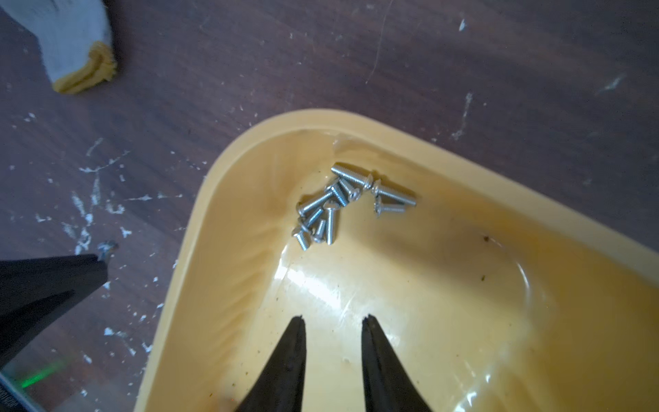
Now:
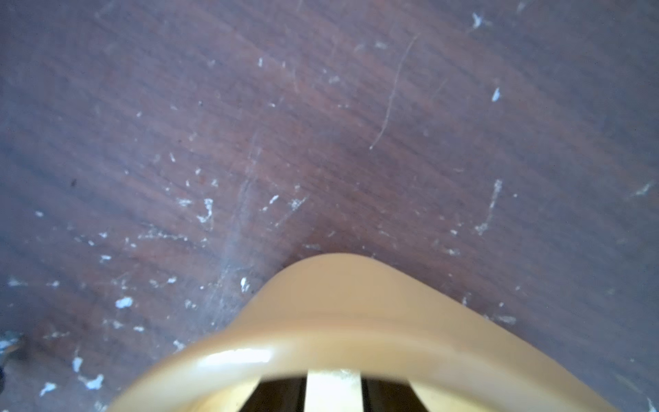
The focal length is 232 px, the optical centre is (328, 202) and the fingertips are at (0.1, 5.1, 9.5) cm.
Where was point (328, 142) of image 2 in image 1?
[336, 83]
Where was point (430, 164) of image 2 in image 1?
[412, 88]
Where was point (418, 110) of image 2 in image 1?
[399, 48]
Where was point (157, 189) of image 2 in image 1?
[233, 129]
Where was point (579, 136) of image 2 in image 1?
[541, 45]
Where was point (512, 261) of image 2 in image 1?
[486, 159]
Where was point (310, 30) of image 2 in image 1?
[321, 7]
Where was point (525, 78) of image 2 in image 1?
[486, 7]
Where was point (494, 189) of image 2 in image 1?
[466, 101]
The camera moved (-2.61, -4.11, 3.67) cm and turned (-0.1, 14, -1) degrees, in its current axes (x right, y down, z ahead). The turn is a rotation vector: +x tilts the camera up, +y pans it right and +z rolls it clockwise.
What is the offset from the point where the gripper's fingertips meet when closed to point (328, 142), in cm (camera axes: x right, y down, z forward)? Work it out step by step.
Match in image 1: (336, 83)
Lens distortion: small, but non-square pixels can throw off triangulation
Estimated depth ≈ 9.1 cm
Right of the camera ≈ 0.0 cm
Down from the camera ≈ -2.2 cm
From the fingertips = (right, down, depth) − fingertips = (0.0, -2.2, 9.1) − (0.1, 5.1, 9.5) = (-0.1, -7.3, -0.4) cm
If I closed now, would that point be between the fingertips? no
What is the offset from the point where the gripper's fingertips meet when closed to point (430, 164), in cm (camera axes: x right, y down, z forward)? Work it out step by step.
Match in image 1: (412, 88)
Lens distortion: small
Corrected for the turn = (412, 88) rotated by (0.1, -14, 1) degrees = (354, 95)
Parallax in x = 354 − 430 = -76 px
Pixels from centre = 354 − 328 = 26 px
Depth = (focal length × move right − pixels from centre × move ahead) / parallax = (232 × (-2.61) − 26 × 3.67) / (-76) = (-605.52 − 95.42) / (-76) = -700.94 / (-76) = 9.2 cm
Right of the camera = (x − centre x) × depth / focal length = (430 − 328) × 9.2 / 232 = 4.0 cm
Down from the camera = (y − centre y) × depth / focal length = (164 − 202) × 9.2 / 232 = -1.5 cm
From the fingertips = (right, down, depth) − fingertips = (4.0, -1.5, 9.2) − (0.1, 5.1, 9.5) = (3.9, -6.6, -0.3) cm
If I closed now, would that point be between the fingertips? no
